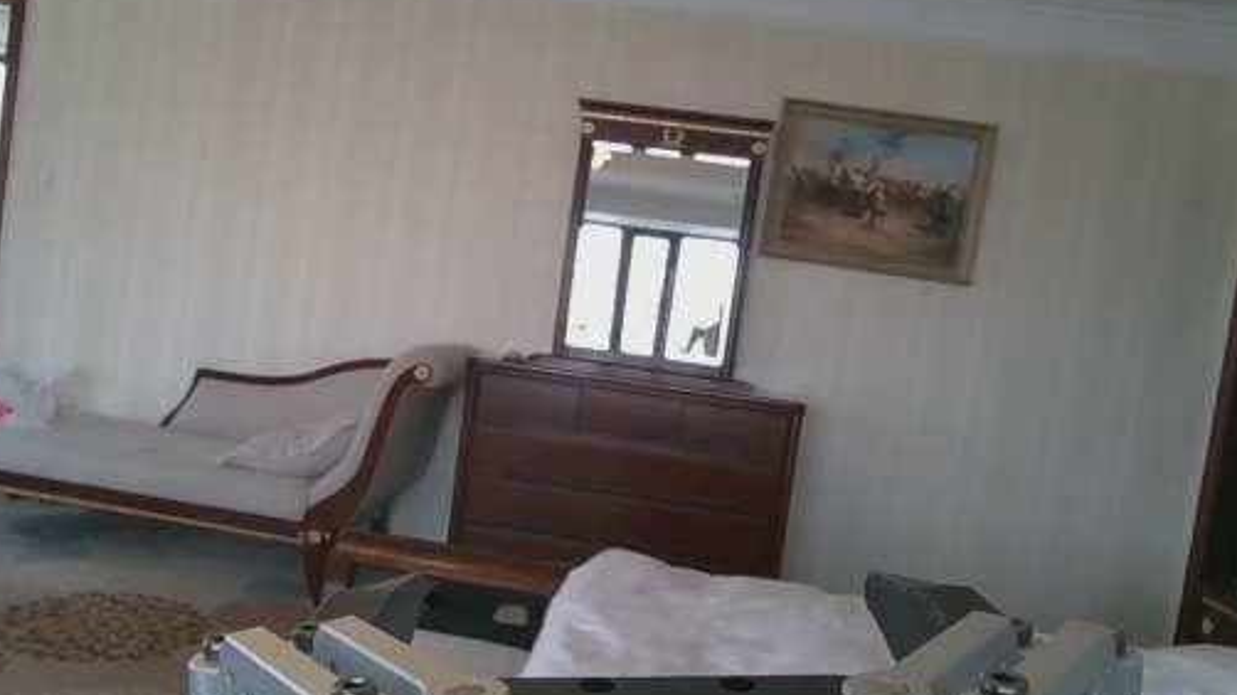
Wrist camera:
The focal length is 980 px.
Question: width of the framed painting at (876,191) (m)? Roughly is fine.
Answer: Around 0.79 metres, I'd say.

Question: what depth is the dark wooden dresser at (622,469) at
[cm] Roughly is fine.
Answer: Looks like 324 centimetres.

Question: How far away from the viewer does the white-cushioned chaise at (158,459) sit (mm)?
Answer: Around 3154 millimetres.

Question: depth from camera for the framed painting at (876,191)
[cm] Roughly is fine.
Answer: 357 centimetres from the camera.

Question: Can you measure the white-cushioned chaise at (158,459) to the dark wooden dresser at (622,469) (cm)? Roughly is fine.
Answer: Roughly 151 centimetres.

